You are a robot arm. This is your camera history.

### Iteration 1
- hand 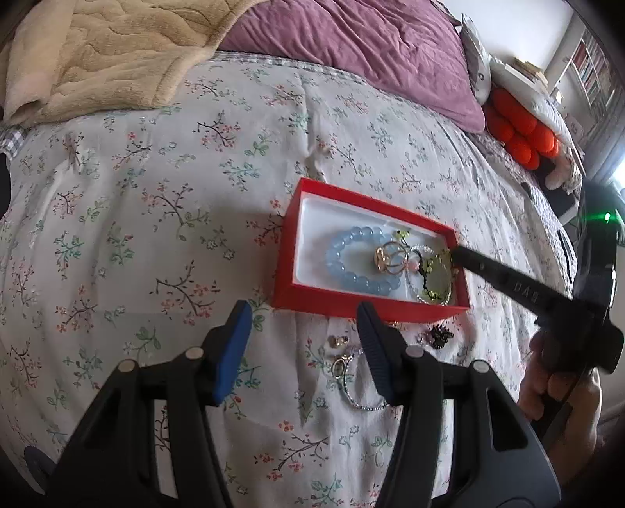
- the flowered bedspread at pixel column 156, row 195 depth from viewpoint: 0.20 m

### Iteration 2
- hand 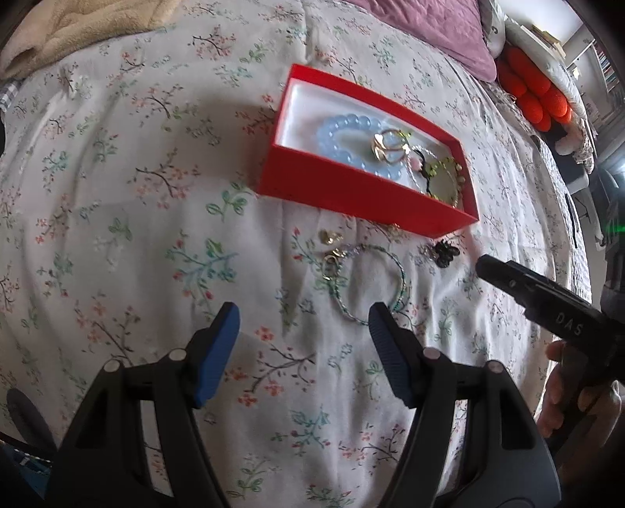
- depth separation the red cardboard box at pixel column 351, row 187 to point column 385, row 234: 0.04 m
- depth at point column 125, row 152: 0.15 m
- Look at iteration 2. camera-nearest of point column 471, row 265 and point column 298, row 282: point column 298, row 282
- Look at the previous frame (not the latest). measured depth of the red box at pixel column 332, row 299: 0.17 m
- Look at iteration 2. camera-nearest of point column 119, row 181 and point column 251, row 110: point column 119, row 181
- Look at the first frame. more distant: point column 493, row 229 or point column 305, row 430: point column 493, row 229
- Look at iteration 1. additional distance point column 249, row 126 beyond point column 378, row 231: 0.05 m
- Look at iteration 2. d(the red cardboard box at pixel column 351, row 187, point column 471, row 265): 0.18 m
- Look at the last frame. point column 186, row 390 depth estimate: 0.06 m
